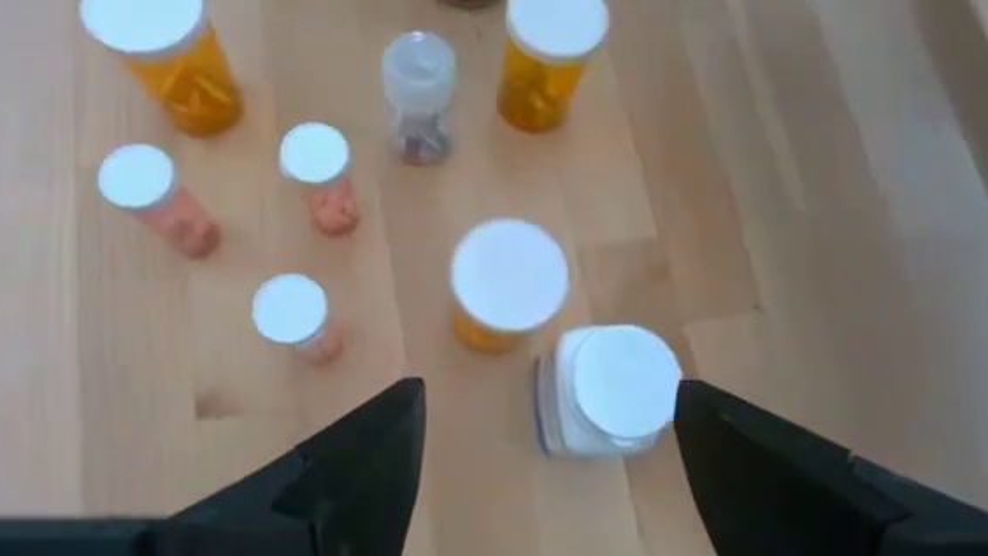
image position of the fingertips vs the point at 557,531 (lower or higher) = higher
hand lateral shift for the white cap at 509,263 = left 0.005 metres
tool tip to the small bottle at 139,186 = 0.189 metres
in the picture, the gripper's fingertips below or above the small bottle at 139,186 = below
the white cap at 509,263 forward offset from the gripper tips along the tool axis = 0.117 metres
